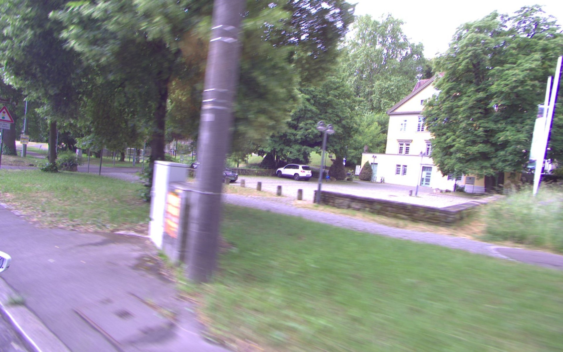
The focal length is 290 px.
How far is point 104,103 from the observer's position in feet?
31.6

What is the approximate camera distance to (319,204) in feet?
43.7

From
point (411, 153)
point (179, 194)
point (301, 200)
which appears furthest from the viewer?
point (411, 153)

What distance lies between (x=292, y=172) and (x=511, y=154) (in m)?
19.2

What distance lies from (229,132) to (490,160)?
1133 inches

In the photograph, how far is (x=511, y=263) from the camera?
6015 mm

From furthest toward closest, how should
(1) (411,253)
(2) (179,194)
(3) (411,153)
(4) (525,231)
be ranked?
(3) (411,153)
(4) (525,231)
(1) (411,253)
(2) (179,194)

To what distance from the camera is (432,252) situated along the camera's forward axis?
5.84 meters

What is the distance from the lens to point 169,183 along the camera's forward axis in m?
4.43

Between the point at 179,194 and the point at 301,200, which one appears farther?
the point at 301,200

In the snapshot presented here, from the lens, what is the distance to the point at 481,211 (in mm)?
11812

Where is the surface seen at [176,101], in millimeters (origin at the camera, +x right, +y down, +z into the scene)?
(-4362, -3245, 11898)

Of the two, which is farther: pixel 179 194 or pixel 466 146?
pixel 466 146

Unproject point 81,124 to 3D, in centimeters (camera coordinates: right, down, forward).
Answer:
(-692, -197, 992)

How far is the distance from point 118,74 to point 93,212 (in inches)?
129

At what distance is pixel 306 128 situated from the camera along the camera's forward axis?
28434mm

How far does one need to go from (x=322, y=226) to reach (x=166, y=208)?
16.8 ft

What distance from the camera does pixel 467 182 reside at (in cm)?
3491

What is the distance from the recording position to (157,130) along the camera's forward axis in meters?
8.32

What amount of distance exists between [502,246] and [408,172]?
37.8 meters

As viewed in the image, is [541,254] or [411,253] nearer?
[411,253]

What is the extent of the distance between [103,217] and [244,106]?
3.90 meters

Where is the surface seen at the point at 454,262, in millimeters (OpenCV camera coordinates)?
(3141, 1386, 5280)
